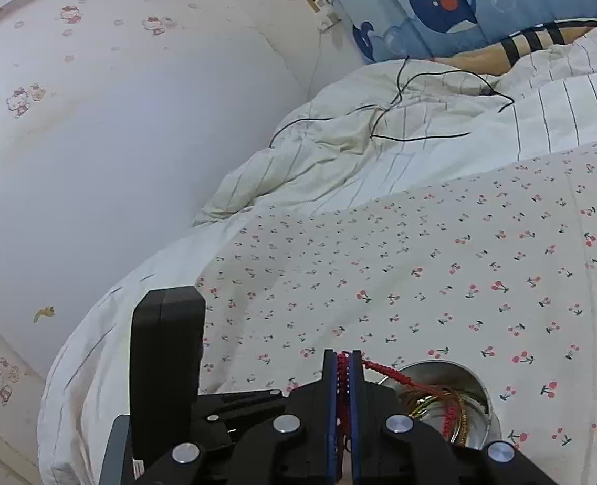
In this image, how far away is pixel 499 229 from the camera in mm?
319

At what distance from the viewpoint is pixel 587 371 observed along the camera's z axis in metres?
0.141

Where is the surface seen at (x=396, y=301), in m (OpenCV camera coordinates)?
(0.108, 0.064, 0.343)

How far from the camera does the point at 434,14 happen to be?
73.4cm

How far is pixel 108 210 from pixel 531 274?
2.816 ft

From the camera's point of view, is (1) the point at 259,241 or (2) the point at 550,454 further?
(1) the point at 259,241

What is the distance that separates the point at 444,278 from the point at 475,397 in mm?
159

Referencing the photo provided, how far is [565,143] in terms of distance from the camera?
0.363 m

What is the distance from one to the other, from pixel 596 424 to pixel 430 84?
0.898m

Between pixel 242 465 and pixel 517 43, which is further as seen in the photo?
pixel 517 43

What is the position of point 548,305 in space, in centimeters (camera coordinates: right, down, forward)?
(20.9, 4.7, 20.9)

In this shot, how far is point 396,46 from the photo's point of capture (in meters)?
0.877

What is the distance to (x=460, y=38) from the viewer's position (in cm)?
74.5

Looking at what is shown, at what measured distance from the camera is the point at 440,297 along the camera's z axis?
0.305 metres

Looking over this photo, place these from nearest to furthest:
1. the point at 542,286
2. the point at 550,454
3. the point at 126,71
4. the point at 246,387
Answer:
the point at 550,454 → the point at 542,286 → the point at 246,387 → the point at 126,71

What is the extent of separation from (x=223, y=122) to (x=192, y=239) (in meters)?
0.434

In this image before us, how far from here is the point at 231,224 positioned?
2.344 feet

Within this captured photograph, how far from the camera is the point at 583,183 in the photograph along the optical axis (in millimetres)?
259

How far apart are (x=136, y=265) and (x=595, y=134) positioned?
0.994m

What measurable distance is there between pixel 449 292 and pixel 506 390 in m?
0.132

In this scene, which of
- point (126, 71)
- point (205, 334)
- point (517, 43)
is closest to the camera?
point (205, 334)

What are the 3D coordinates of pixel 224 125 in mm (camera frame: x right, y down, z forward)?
(-235, -365, 944)
